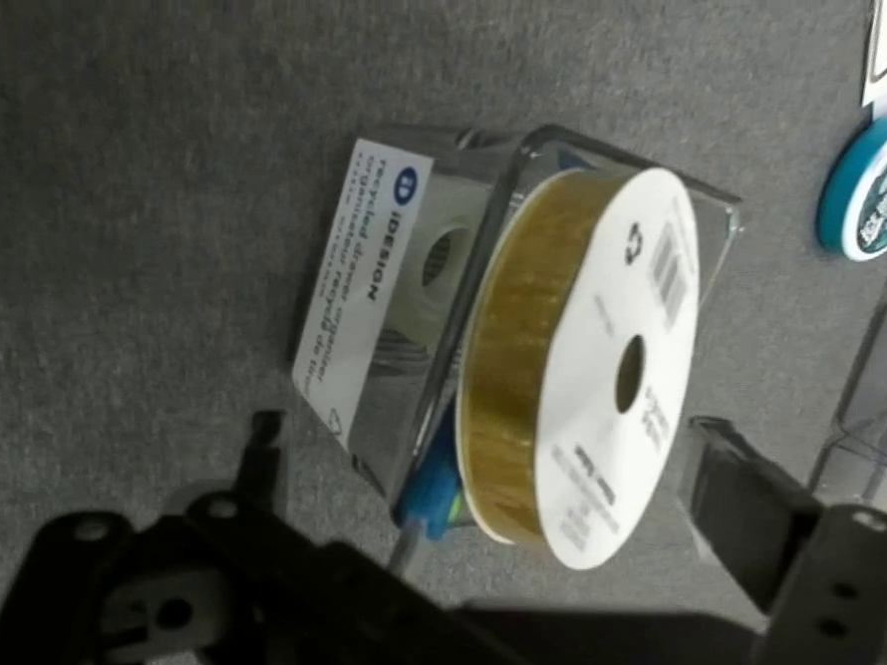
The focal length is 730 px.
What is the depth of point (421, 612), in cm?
8.6
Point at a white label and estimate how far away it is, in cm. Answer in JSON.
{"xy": [386, 177], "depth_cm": 19.7}
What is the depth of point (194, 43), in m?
0.182
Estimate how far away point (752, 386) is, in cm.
44.0
